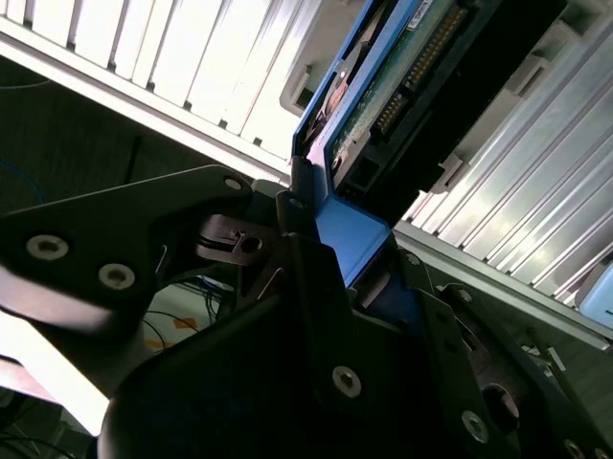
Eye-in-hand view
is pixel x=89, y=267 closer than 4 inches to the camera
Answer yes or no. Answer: Yes
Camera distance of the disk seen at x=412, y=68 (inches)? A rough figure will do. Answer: 4
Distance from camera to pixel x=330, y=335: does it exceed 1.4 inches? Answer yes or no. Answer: Yes
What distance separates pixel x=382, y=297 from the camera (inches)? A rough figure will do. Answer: 5
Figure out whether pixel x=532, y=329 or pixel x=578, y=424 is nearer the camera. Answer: pixel x=578, y=424
